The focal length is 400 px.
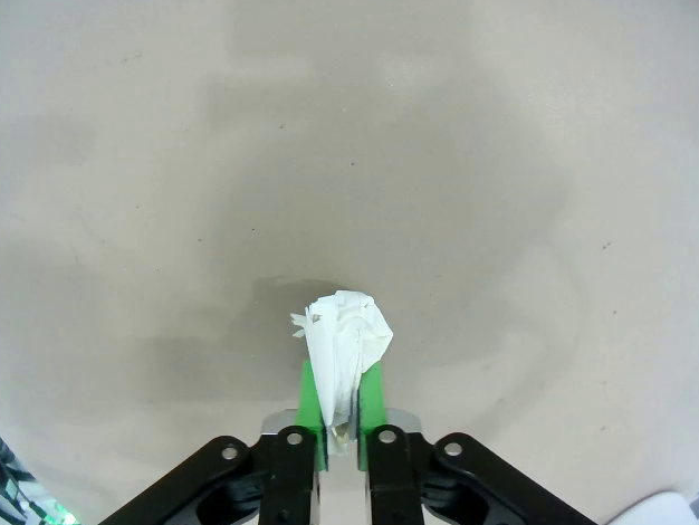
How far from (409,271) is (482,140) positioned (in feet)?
0.176

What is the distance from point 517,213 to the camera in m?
0.139

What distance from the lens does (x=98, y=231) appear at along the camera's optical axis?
133 mm

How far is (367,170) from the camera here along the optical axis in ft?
0.429

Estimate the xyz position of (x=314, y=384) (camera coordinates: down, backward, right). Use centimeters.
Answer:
(3.8, -12.2, -1.1)

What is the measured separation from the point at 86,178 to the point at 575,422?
10.28 inches

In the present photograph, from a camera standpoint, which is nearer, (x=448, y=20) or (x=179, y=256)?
(x=448, y=20)

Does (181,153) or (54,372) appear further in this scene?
(54,372)

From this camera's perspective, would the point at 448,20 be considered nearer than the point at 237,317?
Yes

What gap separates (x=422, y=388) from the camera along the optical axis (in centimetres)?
16.9

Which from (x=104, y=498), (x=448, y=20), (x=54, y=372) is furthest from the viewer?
(x=104, y=498)

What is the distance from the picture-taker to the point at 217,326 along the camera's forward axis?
15.2cm

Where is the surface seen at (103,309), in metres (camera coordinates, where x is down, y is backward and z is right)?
(0.019, -0.146, -0.102)

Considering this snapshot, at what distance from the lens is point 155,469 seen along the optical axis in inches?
7.40

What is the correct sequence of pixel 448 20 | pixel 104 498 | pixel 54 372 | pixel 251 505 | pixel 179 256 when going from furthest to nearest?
pixel 104 498, pixel 54 372, pixel 179 256, pixel 448 20, pixel 251 505

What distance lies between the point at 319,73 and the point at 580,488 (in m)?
0.299

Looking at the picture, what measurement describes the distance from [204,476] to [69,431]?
0.163 meters

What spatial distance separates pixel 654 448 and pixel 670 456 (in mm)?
42

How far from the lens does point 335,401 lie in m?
0.120

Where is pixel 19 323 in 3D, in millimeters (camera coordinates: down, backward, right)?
(28, -147, -158)

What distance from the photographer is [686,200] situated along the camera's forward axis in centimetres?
13.9

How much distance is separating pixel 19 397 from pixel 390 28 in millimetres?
254

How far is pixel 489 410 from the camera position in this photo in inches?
7.03
